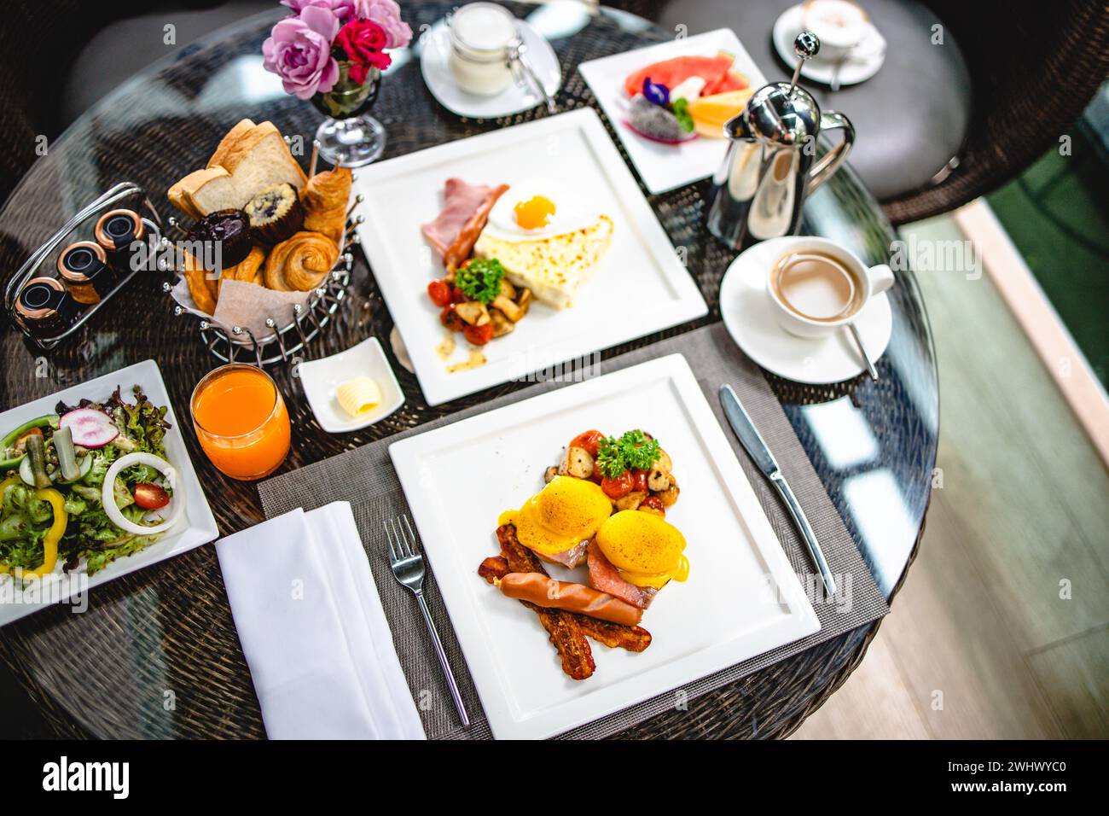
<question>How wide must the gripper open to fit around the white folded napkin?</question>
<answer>Best guess: 114 millimetres.</answer>
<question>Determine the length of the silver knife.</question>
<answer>I'd say 207 millimetres.</answer>
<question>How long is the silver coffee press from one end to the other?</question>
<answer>Approximately 205 millimetres.</answer>
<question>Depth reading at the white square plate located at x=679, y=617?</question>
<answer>Maybe 961 millimetres.</answer>
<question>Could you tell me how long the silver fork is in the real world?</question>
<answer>That's around 181 millimetres.</answer>
